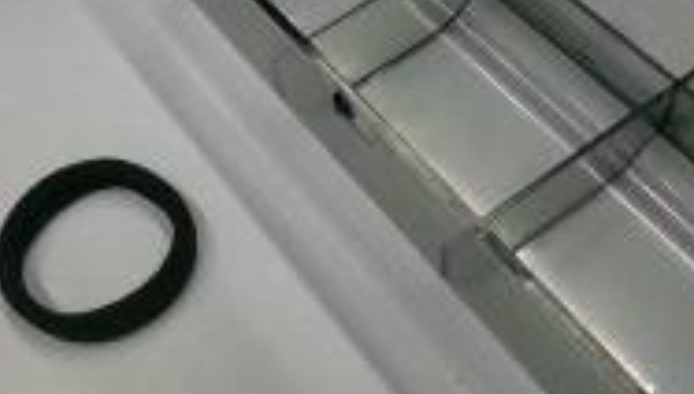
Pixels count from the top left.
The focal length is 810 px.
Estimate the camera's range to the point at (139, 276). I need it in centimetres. 18.4 centimetres
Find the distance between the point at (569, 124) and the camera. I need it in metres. 0.196 metres
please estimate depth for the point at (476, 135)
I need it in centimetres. 19.7 centimetres
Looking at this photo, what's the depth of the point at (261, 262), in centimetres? 18.4 centimetres
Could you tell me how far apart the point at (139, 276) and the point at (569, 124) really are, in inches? 4.2 inches
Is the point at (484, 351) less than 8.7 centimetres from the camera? nope
